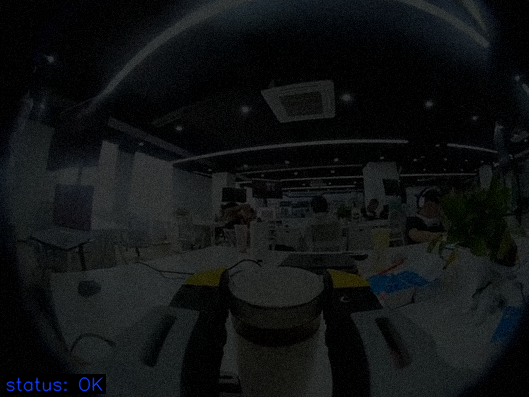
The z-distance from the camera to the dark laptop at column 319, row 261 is 0.74 m.
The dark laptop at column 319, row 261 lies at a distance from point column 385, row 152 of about 5.11 m.
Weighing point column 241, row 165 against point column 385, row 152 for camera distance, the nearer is point column 385, row 152.
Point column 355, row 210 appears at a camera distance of 2.78 m.
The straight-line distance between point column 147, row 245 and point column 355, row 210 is 3.70 m.
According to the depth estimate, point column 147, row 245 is 2.37 m from the camera.
